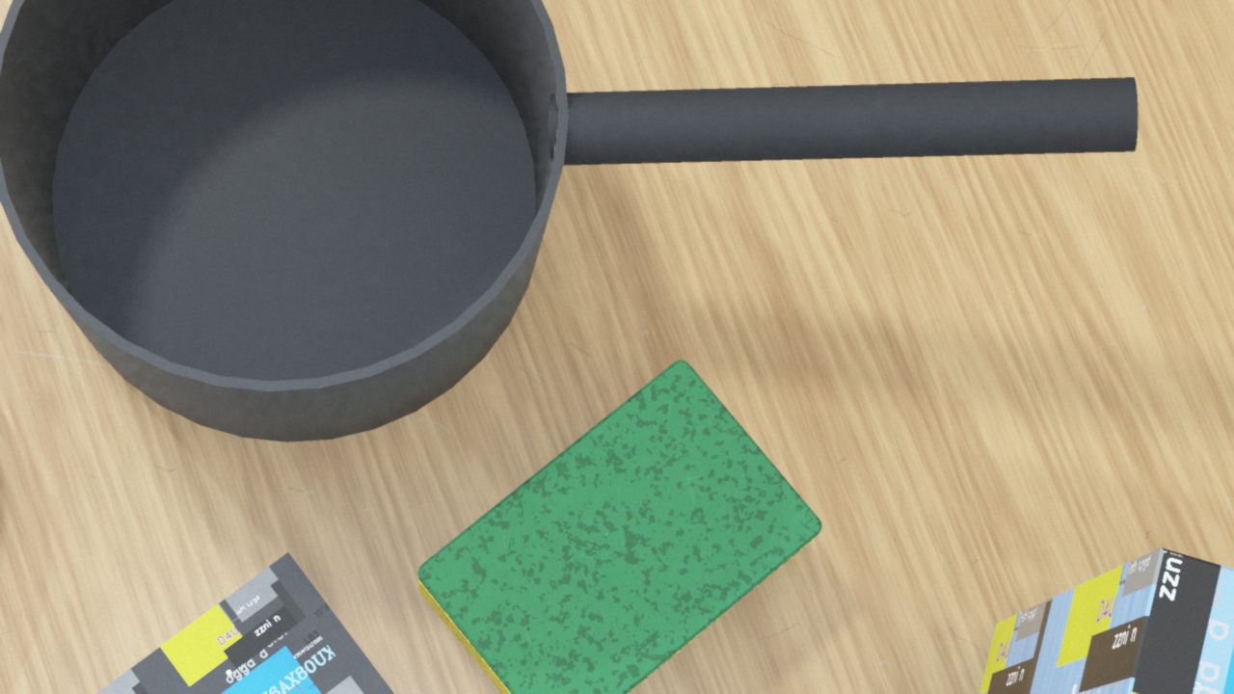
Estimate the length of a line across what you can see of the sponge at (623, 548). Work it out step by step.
Real span ≈ 11.0 cm
Edges: (480, 665), (755, 442)
Span in the image = sqrt((755 - 480)^2 + (665 - 442)^2) = 354 px
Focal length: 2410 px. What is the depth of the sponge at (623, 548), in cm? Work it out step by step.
Distance from the camera = focal length * real span / span in the image = 2410 * 11.0 / 354 = 74.9 cm
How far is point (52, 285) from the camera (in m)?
0.693
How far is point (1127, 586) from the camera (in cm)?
63.4
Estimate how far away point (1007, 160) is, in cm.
82.4
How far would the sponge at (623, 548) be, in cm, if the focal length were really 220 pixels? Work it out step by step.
Distance from the camera = focal length * real span / span in the image = 220 * 11.0 / 354 = 6.8 cm
